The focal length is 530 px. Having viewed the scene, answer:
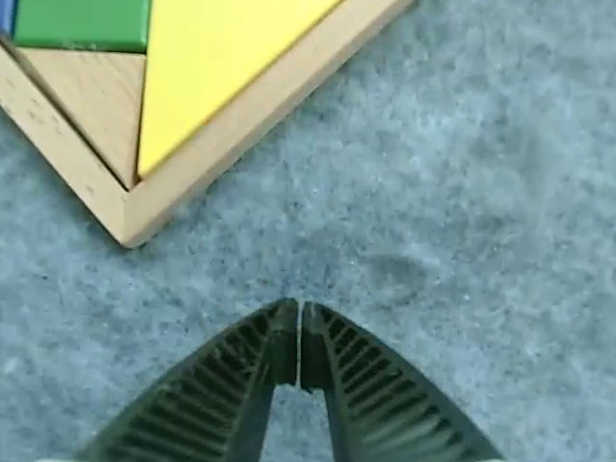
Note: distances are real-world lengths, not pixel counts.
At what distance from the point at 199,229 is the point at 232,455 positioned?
0.222 ft

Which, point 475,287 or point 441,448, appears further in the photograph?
point 475,287

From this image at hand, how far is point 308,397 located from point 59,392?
6.2 centimetres

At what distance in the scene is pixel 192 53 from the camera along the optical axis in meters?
0.135

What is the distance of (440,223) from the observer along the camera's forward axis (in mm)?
133

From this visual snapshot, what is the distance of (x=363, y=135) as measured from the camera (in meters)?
0.138

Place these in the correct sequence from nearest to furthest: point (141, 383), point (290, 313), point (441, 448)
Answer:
point (441, 448) → point (290, 313) → point (141, 383)

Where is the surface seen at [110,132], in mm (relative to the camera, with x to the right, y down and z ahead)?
(-49, -25, 135)

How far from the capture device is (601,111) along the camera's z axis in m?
0.135

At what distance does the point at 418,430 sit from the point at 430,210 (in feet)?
0.202

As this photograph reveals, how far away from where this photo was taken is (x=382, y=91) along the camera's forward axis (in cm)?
14.0

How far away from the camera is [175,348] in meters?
0.137

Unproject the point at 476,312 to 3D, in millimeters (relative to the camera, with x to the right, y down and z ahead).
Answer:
(42, 20, 132)

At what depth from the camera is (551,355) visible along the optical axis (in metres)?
0.130

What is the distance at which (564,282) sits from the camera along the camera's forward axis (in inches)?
5.12

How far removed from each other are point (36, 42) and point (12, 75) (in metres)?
0.010

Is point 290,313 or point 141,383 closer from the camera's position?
point 290,313

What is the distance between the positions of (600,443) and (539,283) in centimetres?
4.0

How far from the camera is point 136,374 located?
0.137 meters

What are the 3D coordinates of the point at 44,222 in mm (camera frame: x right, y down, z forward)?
(-68, -2, 142)

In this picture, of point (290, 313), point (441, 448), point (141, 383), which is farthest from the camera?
point (141, 383)

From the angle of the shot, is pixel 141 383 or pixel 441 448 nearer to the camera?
pixel 441 448

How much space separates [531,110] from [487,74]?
1.5 centimetres
